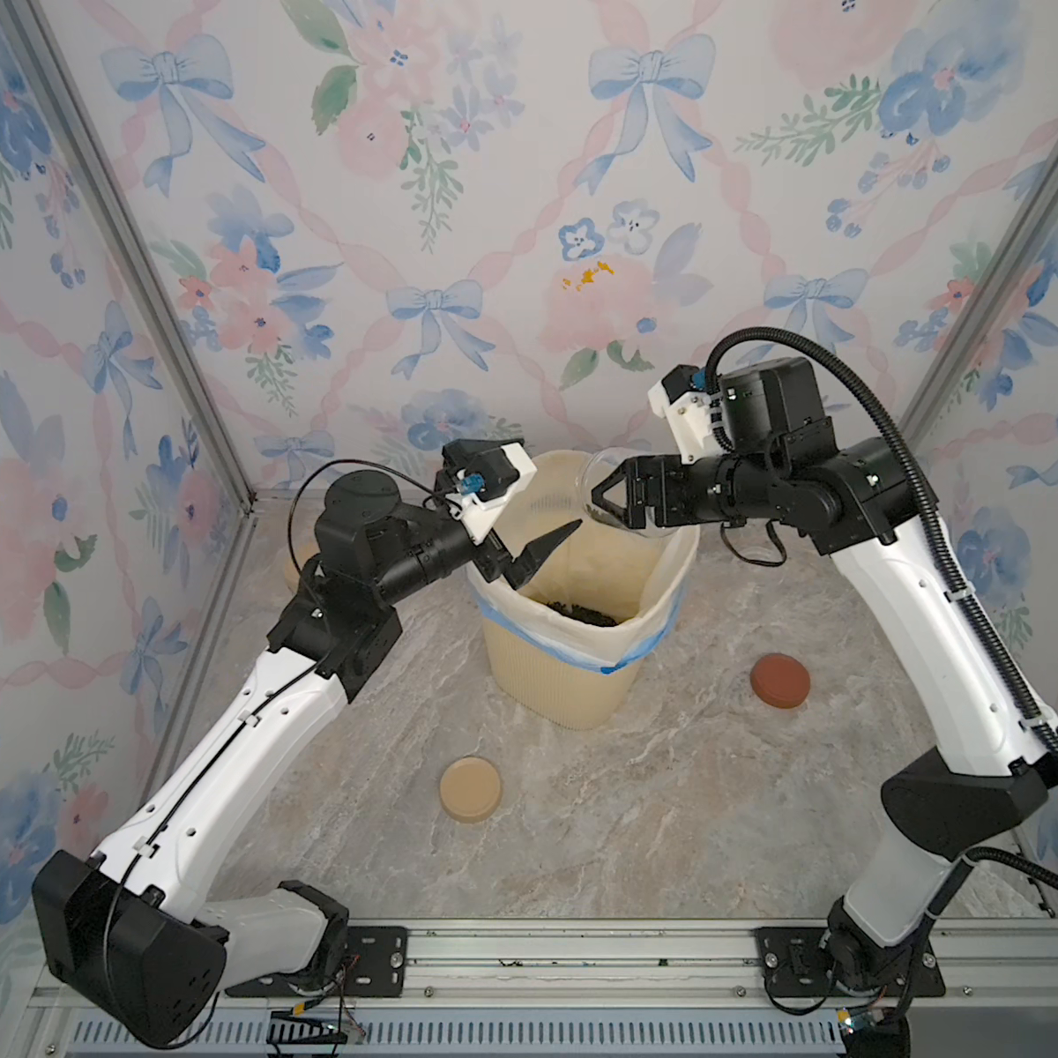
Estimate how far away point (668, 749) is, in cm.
92.5
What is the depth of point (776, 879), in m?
0.82
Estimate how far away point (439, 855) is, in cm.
83.4
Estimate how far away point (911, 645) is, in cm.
46.5
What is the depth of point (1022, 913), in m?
0.80
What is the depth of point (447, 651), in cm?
102.7
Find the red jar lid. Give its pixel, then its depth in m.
(783, 681), 0.976 m
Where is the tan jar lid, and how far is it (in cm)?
(472, 790), 86.7 cm
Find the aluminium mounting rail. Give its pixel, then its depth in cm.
(755, 985), 76.0 cm
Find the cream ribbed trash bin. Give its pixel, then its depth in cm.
(569, 699), 96.8 cm
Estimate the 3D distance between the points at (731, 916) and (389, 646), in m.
0.57
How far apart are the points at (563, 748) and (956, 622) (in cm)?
57.8
